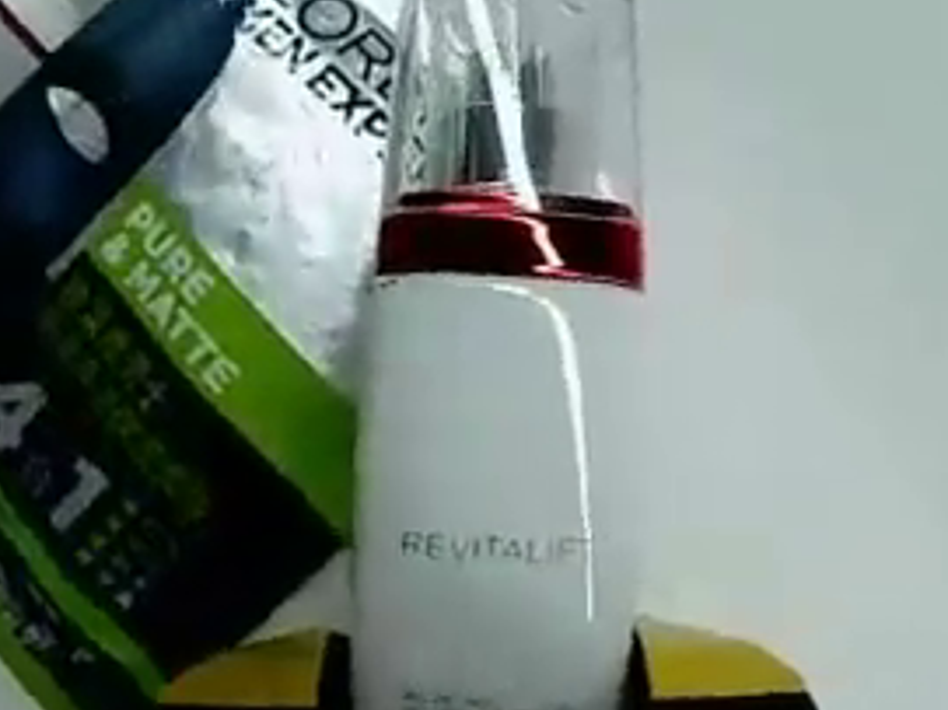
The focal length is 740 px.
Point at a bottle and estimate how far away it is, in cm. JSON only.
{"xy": [498, 498], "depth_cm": 9.0}
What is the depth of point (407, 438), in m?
0.093
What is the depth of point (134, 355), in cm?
12.6
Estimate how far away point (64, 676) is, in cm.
11.7
